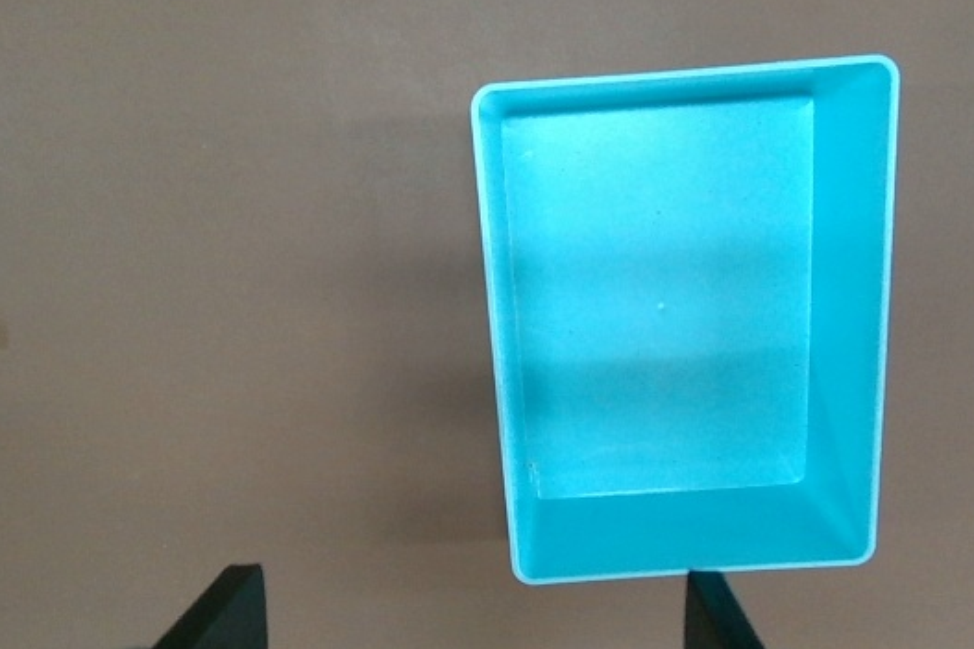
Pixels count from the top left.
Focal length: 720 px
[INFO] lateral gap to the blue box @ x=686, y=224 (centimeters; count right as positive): 12.8
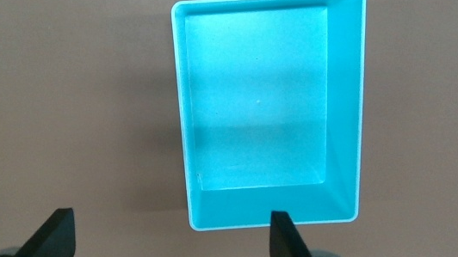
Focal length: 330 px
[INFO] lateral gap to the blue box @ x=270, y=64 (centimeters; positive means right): 13.0
